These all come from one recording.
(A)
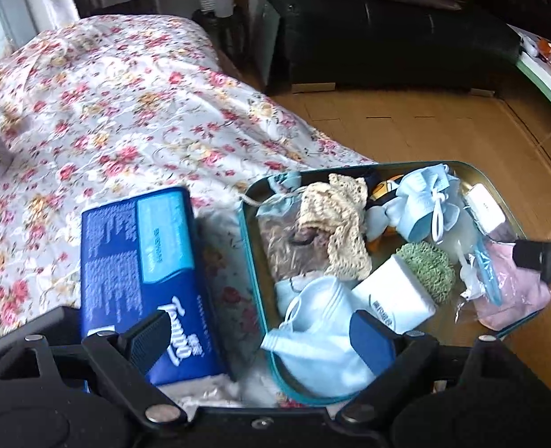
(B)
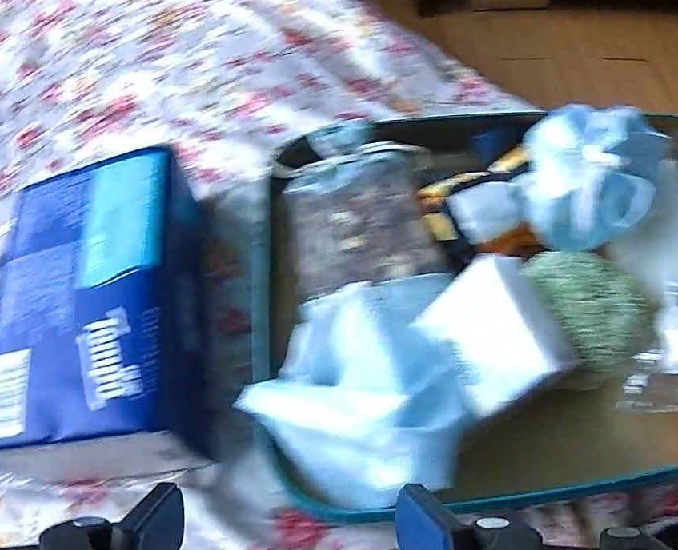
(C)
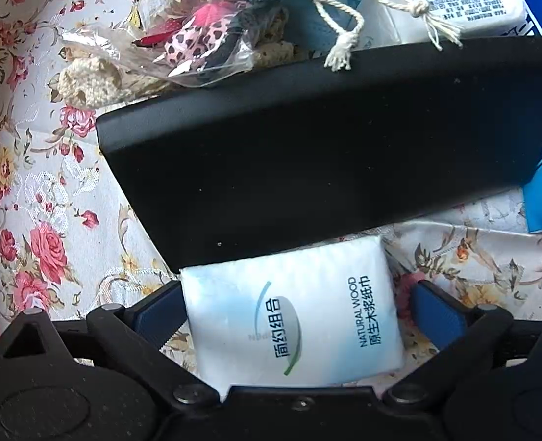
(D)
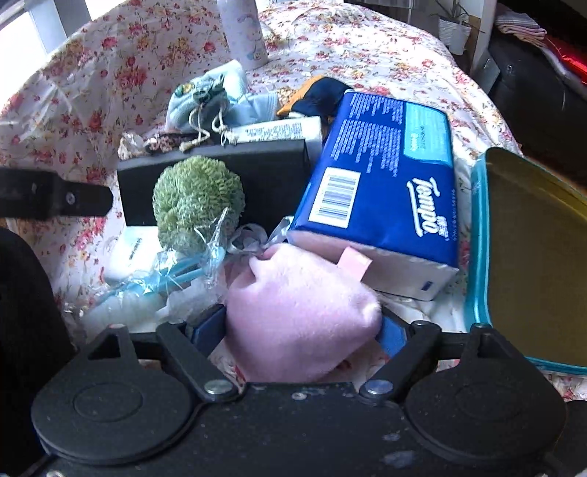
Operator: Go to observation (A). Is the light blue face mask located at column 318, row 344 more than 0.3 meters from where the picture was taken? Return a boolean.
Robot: false
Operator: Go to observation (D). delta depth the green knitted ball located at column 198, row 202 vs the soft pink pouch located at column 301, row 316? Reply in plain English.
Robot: The range offset of the green knitted ball located at column 198, row 202 beyond the soft pink pouch located at column 301, row 316 is 0.03 meters.
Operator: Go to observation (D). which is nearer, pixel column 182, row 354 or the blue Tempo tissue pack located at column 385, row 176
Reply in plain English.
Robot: The nearer to the camera, of pixel column 182, row 354 and the blue Tempo tissue pack located at column 385, row 176, is pixel column 182, row 354.
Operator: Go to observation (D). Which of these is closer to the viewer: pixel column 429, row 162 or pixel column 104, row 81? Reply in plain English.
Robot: Measured from the camera, the closer of pixel column 429, row 162 and pixel column 104, row 81 is pixel column 429, row 162.
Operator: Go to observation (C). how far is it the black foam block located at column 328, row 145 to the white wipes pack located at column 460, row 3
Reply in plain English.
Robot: The segment joining the black foam block located at column 328, row 145 and the white wipes pack located at column 460, row 3 has a length of 0.08 meters.
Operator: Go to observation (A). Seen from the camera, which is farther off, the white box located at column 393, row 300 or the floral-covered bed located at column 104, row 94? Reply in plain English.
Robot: Comparing the white box located at column 393, row 300 with the floral-covered bed located at column 104, row 94, the object at greater depth is the floral-covered bed.
